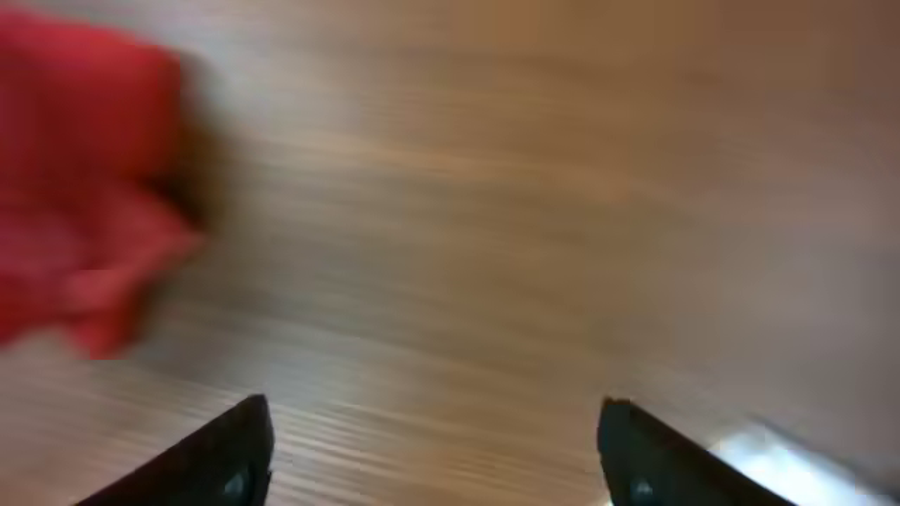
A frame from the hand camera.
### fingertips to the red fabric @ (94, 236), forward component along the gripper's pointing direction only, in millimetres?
134 mm

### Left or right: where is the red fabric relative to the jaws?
left

